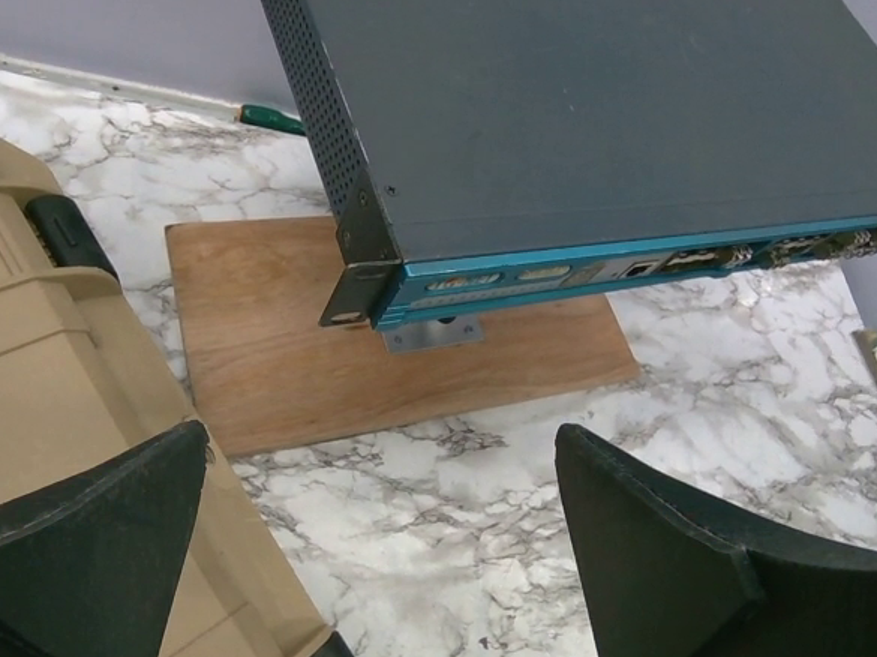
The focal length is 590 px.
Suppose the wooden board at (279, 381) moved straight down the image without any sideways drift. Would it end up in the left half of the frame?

yes

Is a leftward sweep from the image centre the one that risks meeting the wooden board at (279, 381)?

yes

